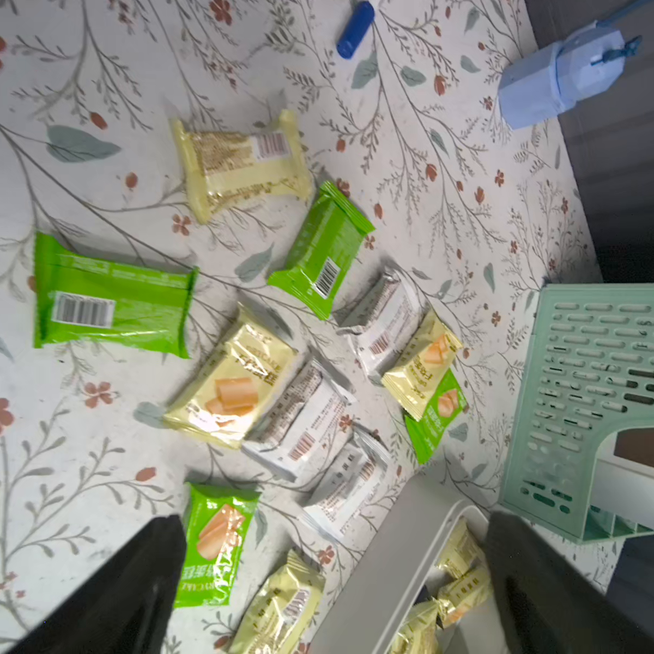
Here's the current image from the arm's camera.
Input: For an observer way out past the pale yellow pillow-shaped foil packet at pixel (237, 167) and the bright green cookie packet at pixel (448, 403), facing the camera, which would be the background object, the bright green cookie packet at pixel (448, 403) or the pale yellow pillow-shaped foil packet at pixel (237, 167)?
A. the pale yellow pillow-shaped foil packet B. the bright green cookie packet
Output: A
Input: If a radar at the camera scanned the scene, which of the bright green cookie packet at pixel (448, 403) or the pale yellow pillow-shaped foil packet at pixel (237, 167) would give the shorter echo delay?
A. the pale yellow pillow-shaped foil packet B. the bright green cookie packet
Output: A
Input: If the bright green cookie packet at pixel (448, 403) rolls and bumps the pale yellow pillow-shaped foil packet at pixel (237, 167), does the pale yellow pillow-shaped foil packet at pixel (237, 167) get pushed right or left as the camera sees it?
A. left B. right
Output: A
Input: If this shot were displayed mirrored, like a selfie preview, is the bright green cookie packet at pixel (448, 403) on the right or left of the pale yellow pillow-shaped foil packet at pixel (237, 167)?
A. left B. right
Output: A
